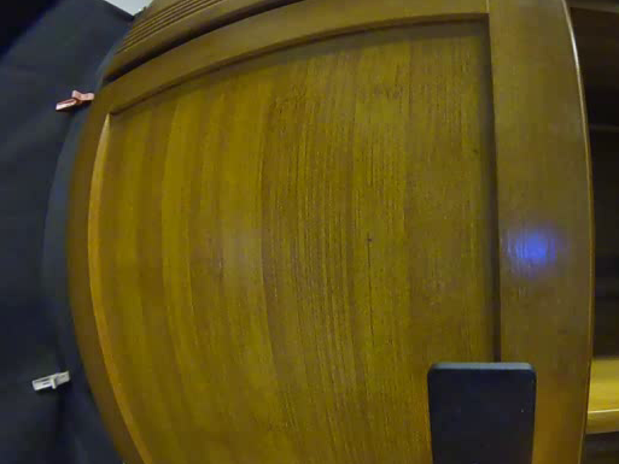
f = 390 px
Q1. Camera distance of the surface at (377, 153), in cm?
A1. approx. 13.1 cm

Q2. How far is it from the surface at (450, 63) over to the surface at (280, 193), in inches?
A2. approx. 3.2 in

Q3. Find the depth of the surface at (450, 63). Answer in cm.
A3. approx. 12.2 cm

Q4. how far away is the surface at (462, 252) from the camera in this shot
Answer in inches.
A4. approx. 4.5 in

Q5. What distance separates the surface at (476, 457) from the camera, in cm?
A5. approx. 7.9 cm

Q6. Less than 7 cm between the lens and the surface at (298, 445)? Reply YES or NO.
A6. NO

